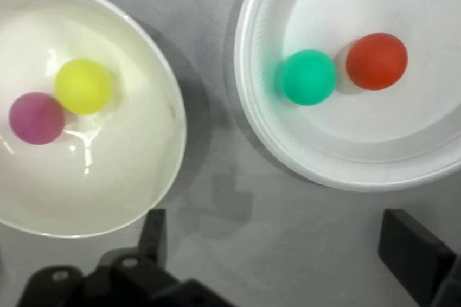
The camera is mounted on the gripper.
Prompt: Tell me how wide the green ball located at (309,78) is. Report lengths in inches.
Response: The green ball located at (309,78): about 1.8in.

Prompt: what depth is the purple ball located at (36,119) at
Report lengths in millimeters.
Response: I'd say 297mm.

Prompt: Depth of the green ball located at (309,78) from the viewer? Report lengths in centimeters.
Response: 28.1cm or so.

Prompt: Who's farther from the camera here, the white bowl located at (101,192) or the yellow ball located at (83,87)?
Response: The white bowl sits farther back.

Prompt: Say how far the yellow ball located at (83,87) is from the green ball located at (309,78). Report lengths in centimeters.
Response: 15.8cm or so.

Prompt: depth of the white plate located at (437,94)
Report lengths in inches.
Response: Maybe 12.2in.

